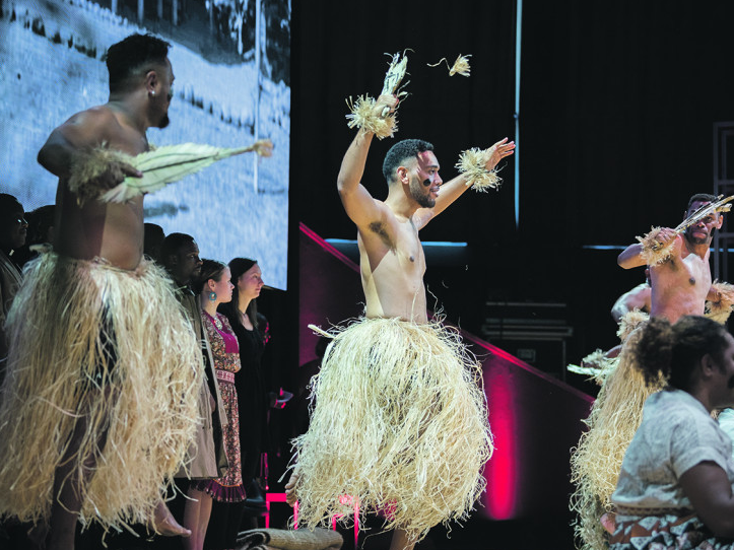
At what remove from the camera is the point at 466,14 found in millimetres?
13359

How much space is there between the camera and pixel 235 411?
840cm

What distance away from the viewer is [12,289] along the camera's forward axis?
6.04m

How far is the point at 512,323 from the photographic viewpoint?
539 inches

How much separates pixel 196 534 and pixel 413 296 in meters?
1.32

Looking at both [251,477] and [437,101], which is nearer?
[251,477]

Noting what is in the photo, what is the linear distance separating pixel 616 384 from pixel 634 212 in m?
4.95

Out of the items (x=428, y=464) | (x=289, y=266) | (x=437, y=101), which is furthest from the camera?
(x=437, y=101)

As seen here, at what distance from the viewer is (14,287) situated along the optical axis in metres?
6.06

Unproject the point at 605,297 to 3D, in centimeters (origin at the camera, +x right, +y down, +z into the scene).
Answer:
(158, 15, 1378)

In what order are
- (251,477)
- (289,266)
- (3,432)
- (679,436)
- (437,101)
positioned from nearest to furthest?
1. (679,436)
2. (3,432)
3. (251,477)
4. (289,266)
5. (437,101)

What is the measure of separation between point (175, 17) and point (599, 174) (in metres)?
5.65

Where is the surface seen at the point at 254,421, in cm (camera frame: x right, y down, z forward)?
(-49, 64, 912)

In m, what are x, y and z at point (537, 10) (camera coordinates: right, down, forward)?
(1.11, -1.72, 13.57)

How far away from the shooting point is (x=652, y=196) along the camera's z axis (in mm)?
13436

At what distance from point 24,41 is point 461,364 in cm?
201

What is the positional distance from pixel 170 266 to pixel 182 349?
1978 millimetres

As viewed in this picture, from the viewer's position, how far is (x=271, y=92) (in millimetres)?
10142

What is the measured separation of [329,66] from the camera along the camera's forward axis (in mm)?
13008

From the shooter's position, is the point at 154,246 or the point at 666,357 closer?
the point at 666,357

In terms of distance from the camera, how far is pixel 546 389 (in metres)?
12.0

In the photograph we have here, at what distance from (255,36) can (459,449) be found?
3.32 metres

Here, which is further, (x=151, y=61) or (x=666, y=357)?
(x=151, y=61)
